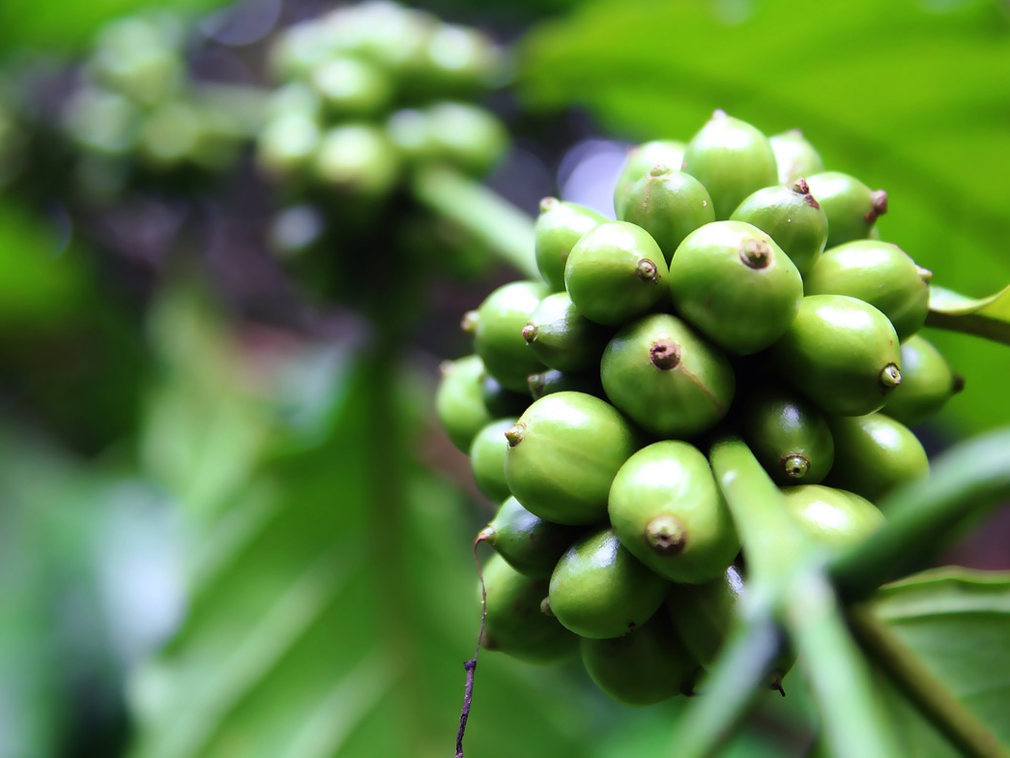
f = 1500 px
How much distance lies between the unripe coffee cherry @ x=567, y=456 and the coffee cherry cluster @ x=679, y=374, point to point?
13 millimeters.

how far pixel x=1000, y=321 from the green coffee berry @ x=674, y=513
43 millimeters.

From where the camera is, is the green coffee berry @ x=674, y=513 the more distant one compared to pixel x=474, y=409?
No.

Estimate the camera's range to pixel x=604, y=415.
139 millimeters.

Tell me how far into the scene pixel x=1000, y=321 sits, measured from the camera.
147 millimeters.

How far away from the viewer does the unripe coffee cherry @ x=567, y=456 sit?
136 millimeters.

